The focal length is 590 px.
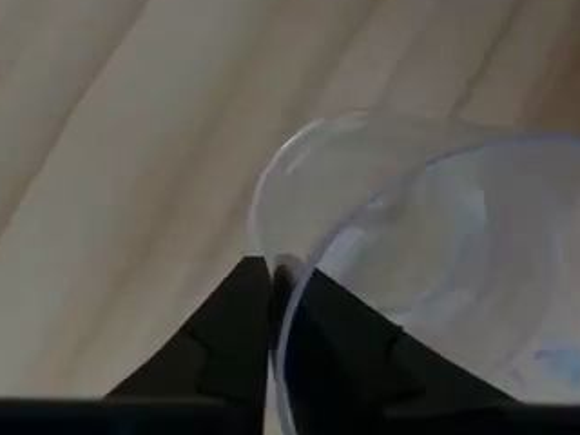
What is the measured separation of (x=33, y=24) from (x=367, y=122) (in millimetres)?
100

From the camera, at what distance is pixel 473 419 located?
4.2 cm

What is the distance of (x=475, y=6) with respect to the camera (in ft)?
0.601

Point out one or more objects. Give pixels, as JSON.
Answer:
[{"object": "clear plastic cup", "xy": [513, 265]}]

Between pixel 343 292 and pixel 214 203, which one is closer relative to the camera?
pixel 343 292

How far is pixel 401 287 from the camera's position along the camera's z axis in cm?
18.5

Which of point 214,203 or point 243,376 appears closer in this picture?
point 243,376

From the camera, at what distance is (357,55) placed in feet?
0.578

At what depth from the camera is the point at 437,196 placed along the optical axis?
7.27 inches

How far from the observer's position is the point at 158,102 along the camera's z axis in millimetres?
164

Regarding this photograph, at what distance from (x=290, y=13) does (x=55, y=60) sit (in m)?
0.069

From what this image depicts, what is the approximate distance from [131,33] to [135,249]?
62mm

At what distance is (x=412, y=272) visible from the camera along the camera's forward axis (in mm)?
185

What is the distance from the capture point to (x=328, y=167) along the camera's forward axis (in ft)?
0.585

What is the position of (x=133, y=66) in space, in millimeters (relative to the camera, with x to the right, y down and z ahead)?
(-45, -43, 161)

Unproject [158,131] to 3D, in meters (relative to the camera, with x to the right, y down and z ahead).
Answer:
(-0.038, -0.025, 0.165)

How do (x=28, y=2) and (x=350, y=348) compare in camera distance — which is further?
(x=28, y=2)

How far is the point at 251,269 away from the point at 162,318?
0.080 metres
